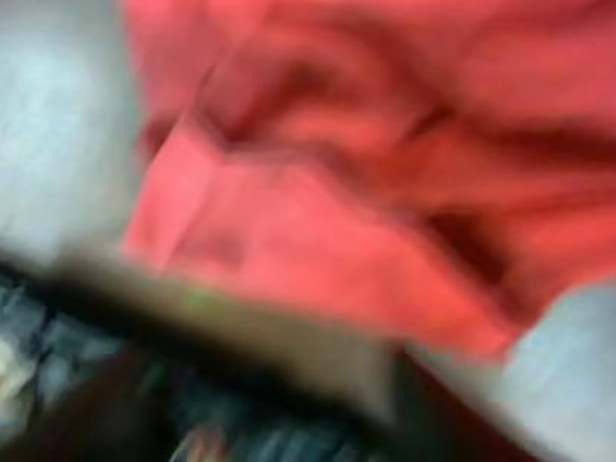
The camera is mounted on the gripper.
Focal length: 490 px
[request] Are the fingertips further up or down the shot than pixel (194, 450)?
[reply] The fingertips are further up in the shot.
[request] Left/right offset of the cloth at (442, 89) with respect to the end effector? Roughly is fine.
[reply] Right by 3 inches.
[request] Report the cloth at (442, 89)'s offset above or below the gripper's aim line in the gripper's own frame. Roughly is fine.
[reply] Up by 1 inch.
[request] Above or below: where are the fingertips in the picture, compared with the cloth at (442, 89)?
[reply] In the picture, the fingertips are below the cloth at (442, 89).
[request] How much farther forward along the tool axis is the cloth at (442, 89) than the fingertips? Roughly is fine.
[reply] 4 inches.
